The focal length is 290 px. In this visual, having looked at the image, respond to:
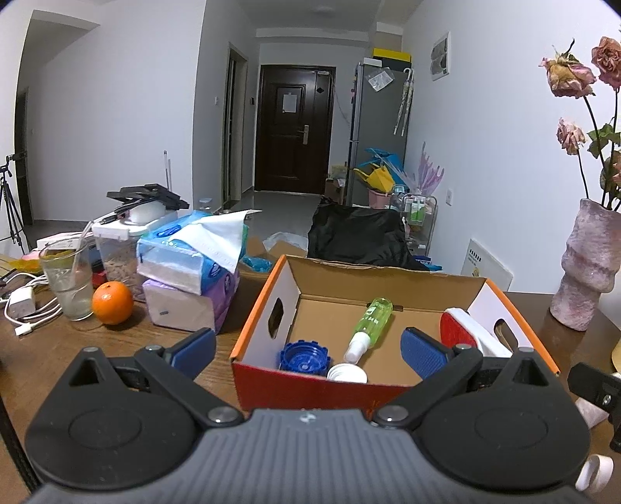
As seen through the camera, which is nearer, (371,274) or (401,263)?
(371,274)

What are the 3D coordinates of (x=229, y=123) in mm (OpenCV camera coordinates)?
(-1026, -1756, 3372)

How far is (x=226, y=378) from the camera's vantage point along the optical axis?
29.1 cm

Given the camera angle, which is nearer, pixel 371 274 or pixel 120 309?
pixel 120 309

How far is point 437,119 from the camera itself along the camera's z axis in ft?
6.07

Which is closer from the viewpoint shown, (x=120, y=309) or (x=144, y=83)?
(x=120, y=309)

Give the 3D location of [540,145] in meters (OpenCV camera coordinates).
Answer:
(0.872, -0.426, 0.773)

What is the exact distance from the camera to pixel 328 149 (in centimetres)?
438.6

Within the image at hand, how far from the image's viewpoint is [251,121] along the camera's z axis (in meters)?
4.05

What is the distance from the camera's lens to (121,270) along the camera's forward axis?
0.38 m

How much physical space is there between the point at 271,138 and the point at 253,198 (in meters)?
1.07

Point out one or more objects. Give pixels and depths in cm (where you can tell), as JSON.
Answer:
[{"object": "cardboard box", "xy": [256, 310], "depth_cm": 29.1}, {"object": "blue cap", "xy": [305, 355], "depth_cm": 31.2}, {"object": "green spray bottle", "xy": [369, 322], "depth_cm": 35.5}, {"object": "red-and-white brush", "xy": [464, 333], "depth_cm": 29.0}, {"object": "wooden table", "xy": [39, 349]}, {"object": "white cap", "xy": [346, 374]}]

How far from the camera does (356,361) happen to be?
31.2 cm

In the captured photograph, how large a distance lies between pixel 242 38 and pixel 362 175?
8.337ft

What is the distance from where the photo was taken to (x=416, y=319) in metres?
0.42

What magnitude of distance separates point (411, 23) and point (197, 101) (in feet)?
7.88

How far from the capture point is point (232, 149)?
3.61m

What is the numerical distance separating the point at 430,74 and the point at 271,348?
98.79 inches
